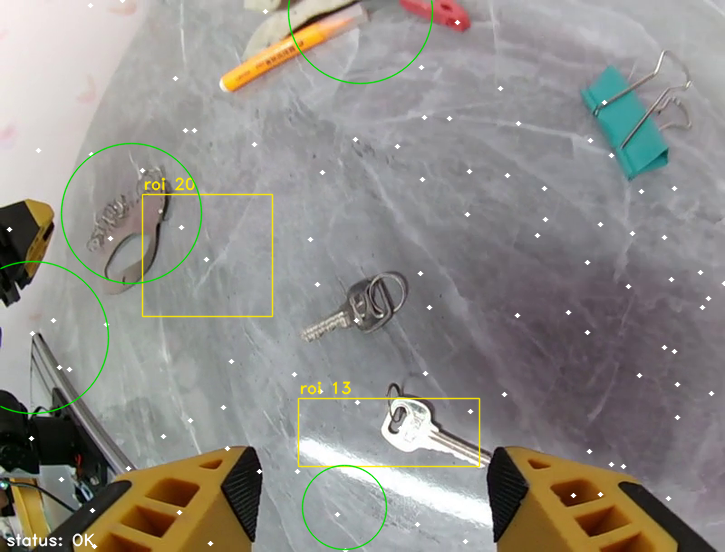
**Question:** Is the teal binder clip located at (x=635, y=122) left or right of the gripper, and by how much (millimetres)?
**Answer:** Right by 117 mm.

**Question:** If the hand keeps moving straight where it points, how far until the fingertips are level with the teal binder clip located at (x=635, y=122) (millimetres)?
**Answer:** About 90 mm.

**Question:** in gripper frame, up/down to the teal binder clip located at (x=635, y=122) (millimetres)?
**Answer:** Up by 88 mm.

